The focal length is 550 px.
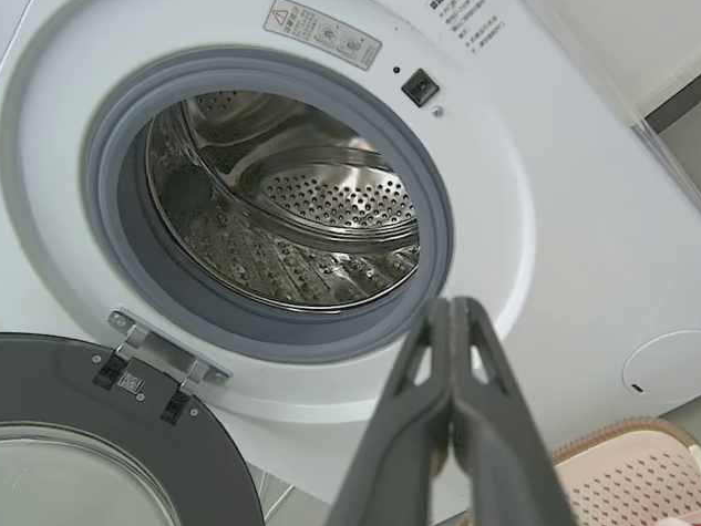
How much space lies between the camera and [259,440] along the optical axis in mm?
716

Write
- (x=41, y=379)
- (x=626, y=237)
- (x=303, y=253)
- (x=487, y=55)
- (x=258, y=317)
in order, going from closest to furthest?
(x=487, y=55)
(x=626, y=237)
(x=41, y=379)
(x=258, y=317)
(x=303, y=253)

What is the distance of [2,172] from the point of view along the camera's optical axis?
1.764 feet

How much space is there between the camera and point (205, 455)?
2.000 ft

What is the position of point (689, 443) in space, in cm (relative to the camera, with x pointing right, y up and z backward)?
(27.8, -14.9, -40.8)

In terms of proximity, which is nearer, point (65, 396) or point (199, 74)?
point (199, 74)

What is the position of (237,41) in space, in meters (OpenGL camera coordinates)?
(-0.083, 0.167, -0.438)

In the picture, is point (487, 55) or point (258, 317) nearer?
point (487, 55)

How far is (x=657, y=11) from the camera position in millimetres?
847

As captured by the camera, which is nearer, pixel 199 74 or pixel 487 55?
pixel 487 55

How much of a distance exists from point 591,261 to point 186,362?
45.8 cm

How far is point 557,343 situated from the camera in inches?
21.15

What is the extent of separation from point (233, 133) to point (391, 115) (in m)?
0.52

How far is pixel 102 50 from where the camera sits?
0.46 m

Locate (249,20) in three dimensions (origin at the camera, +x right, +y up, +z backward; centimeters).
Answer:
(-7.3, 17.9, -42.7)

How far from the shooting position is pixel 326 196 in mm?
952

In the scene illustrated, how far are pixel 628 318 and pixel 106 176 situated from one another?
509 millimetres

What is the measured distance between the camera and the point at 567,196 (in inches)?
17.29

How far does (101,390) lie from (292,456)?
25.4 cm

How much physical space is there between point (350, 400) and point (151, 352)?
0.745 feet

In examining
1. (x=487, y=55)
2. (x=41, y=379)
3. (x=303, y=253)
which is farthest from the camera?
(x=303, y=253)

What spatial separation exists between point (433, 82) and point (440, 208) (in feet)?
0.37

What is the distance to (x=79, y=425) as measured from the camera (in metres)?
0.56
